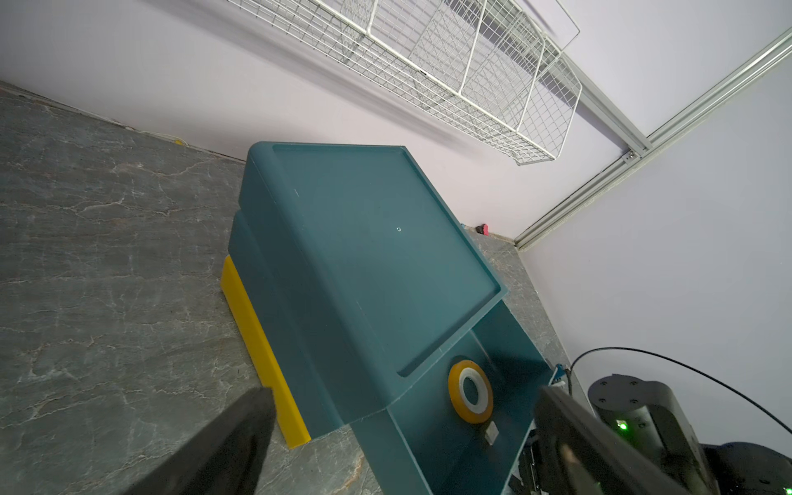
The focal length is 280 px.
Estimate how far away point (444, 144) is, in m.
0.590
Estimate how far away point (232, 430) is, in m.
0.076
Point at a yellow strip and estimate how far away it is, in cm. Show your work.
Location: (270, 375)
Edge pixels: (224, 263), (300, 444)
Apparent size = √((300 - 224)² + (444 - 263)²) = 196 px
Physical size ≈ 19.8 cm
Depth = focal length · physical size / apparent size = 280 · 19.8 / 196 = 28.3 cm
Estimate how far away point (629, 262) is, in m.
0.695
